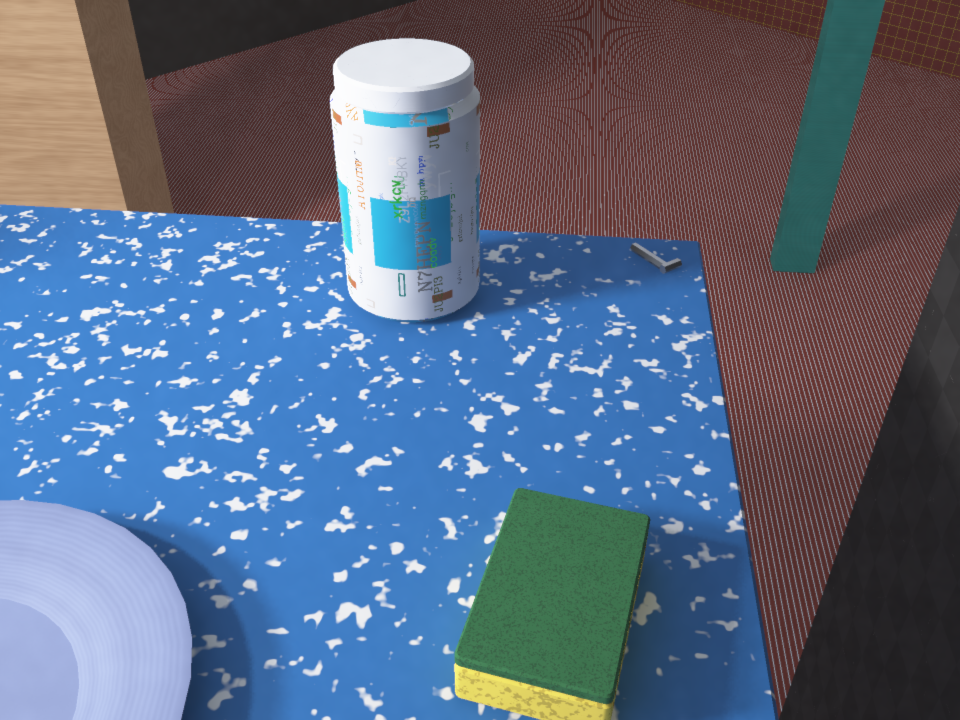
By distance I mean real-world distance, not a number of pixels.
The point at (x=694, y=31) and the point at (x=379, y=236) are 3267 mm apart.
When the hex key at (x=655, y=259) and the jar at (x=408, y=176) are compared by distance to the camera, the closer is the jar.
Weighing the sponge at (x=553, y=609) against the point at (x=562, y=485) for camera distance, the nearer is the sponge at (x=553, y=609).
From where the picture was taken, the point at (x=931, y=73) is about 3171 mm away.
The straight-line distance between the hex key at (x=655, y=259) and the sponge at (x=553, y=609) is 317 mm.
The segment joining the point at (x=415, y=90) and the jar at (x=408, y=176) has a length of 47 mm.
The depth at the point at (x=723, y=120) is 2861 mm.
